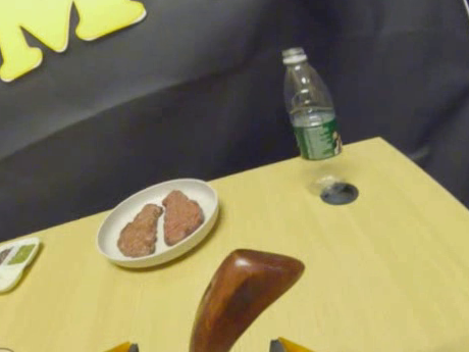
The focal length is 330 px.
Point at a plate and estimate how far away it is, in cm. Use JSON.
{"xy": [197, 189], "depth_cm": 52.6}
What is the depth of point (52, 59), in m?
0.556
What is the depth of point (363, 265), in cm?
30.0
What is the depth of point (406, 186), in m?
0.375
